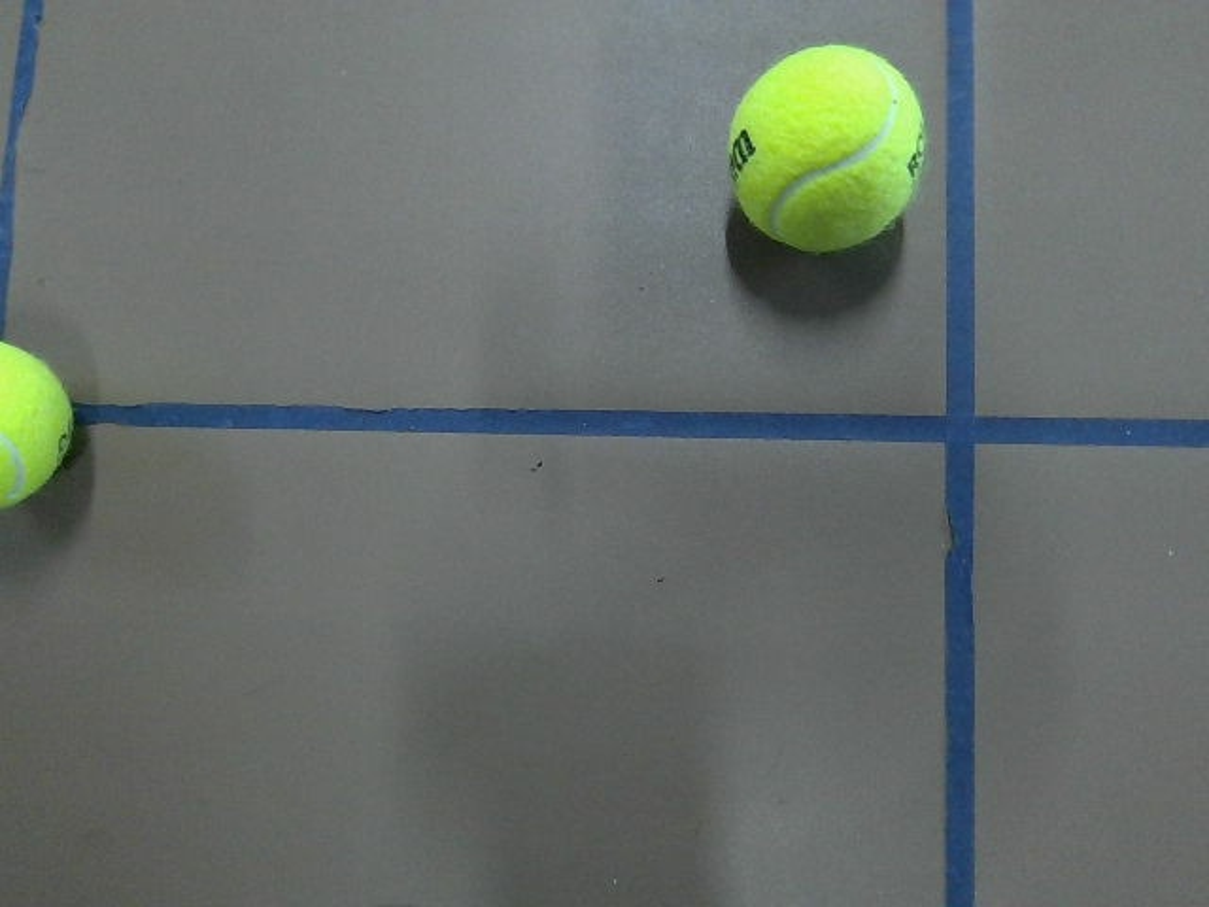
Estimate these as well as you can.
width of the ball @ (828, 136) - 6.3 cm
